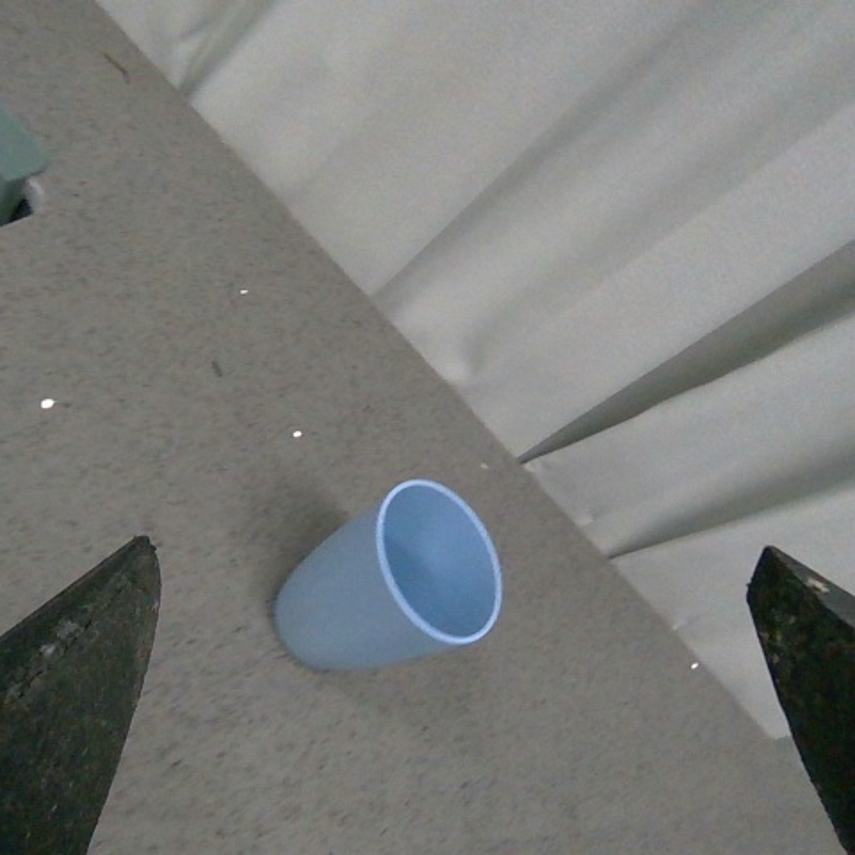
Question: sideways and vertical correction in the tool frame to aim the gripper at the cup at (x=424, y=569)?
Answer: It's 1.2 cm to the right and 18.2 cm down.

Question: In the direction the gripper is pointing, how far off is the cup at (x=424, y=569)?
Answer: Close to 21.8 cm.

